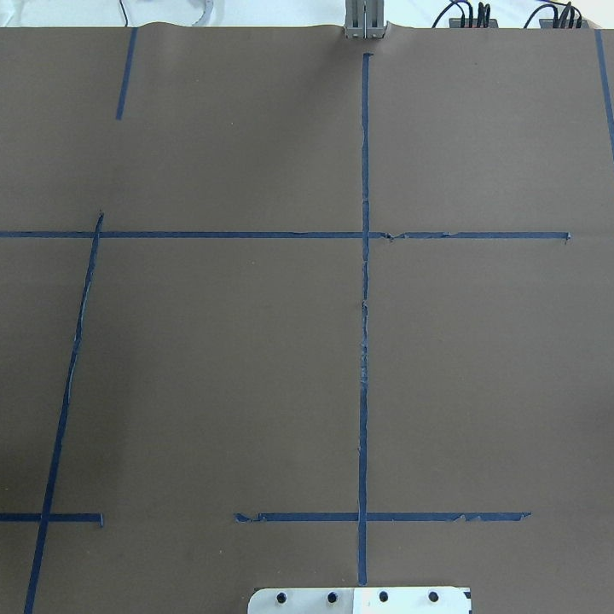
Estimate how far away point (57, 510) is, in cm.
75.8
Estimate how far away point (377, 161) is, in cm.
94.4
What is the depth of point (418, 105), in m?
0.985
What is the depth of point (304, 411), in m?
0.806
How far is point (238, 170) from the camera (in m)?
0.937
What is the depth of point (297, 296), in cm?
86.2
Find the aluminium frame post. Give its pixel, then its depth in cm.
(363, 19), 98.9 cm
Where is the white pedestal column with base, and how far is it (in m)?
(315, 599), 0.710 m
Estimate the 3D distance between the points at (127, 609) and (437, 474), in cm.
40.9
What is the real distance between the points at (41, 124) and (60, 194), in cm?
13.9
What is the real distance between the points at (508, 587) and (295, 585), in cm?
26.1
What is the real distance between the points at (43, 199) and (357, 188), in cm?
48.4
